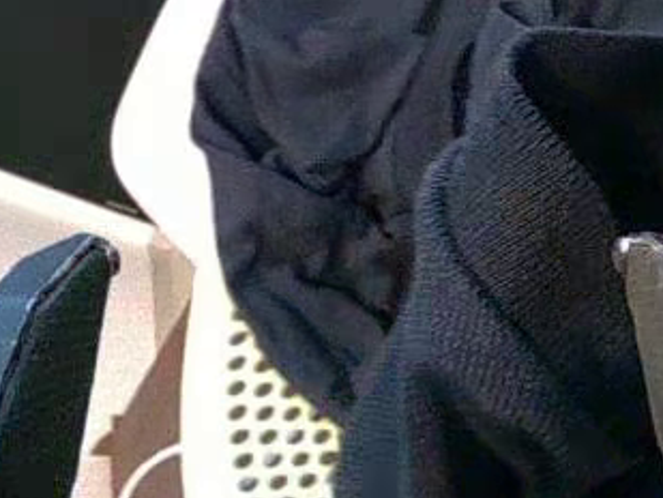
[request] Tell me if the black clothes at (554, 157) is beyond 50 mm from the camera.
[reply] yes
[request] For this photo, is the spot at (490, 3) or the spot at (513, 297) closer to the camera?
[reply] the spot at (513, 297)
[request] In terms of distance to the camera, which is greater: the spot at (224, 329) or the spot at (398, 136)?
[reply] the spot at (224, 329)
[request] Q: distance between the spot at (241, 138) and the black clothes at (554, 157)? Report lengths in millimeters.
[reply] 231 mm
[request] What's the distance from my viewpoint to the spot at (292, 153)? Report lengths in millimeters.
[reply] 324 mm
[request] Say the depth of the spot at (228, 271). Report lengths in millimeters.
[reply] 334 mm
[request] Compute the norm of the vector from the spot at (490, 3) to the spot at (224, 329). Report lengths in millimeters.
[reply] 165 mm
